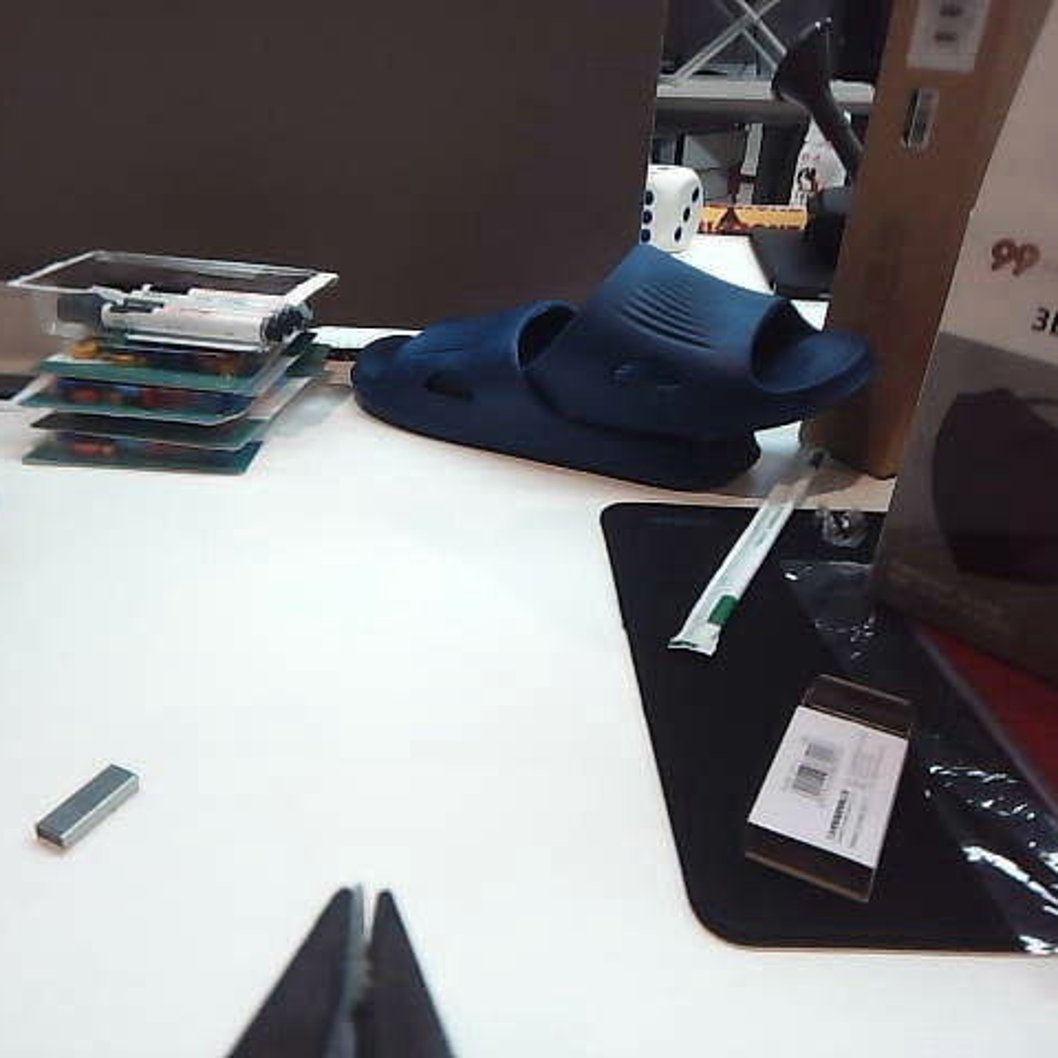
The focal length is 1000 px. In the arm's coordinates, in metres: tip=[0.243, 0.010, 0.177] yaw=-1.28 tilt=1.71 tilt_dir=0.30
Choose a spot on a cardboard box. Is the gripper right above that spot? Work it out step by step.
Cardboard box: pixel (1041, 331)
Going straight down, the gripper lands: below the picture
Error right in the picture ≈ 0.215 m
Error up in the picture ≈ 0.296 m
Picture right, in the arm's axes = (cos(yaw), sin(yaw)) = (cos(-1.28), sin(-1.28)) = (0.287, -0.958)
Picture up, in the arm's axes = (-sin(yaw), cos(yaw)) = (0.958, 0.287)
Move = error right × picture right + error up × picture up = 0.215 × (0.287, -0.958) + 0.296 × (0.958, 0.287) = (0.345, -0.121) m
Goal = tip + move = (0.243, 0.010) + (0.345, -0.121) = (0.588, -0.111) m
Length of the move = √(0.345² + (-0.121)²) = 0.366 m
Lined up (within 0.02 m)? 0.366 ≥ 0.02, so no
